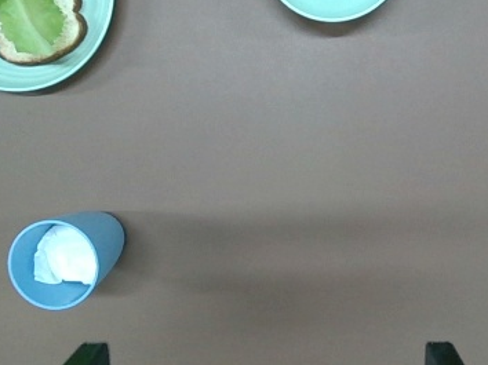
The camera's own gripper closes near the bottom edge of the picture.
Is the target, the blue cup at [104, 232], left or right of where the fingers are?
Left
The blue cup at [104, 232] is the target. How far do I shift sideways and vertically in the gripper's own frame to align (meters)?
0.180 m left, 0.044 m down
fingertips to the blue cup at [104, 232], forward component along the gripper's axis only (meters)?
0.340 m
